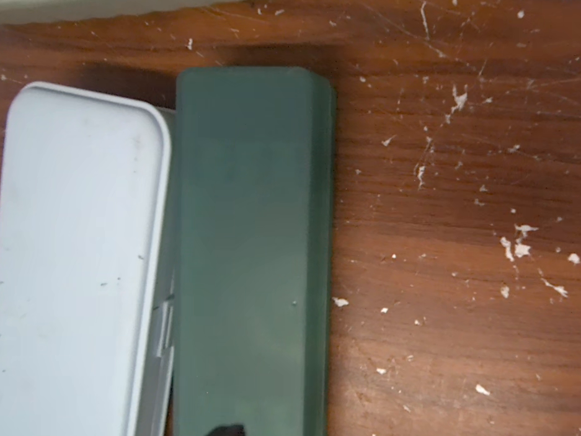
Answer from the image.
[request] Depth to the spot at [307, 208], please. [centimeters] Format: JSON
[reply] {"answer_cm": 19.1}
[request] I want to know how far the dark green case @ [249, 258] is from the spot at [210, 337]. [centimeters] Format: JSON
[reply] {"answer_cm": 4.1}
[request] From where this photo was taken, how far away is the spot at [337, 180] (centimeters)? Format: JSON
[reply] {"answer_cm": 21.2}
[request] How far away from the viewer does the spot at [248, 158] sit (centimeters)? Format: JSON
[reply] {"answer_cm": 20.3}
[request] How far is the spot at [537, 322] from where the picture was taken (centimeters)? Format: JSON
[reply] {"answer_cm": 17.2}
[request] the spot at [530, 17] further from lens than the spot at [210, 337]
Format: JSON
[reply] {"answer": false}
